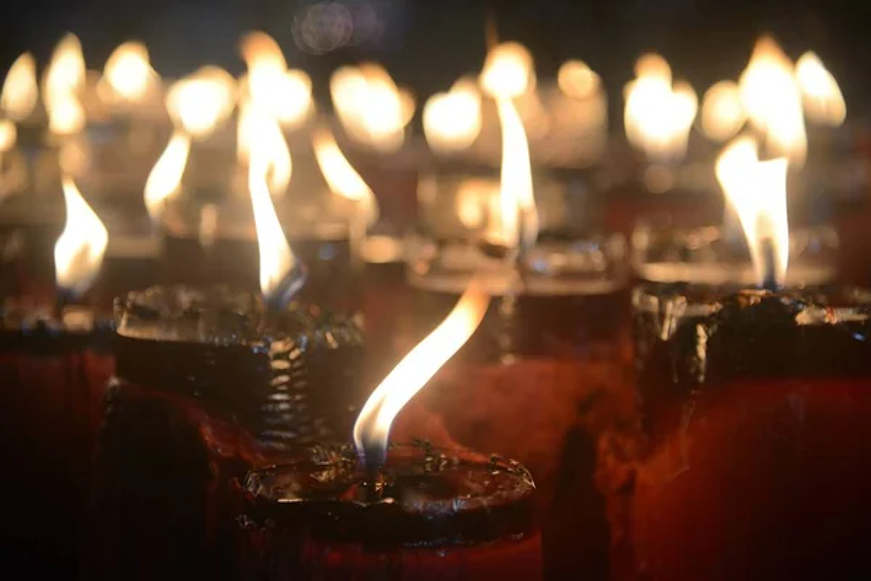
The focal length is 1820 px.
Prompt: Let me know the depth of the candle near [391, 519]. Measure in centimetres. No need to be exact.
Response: 41 cm

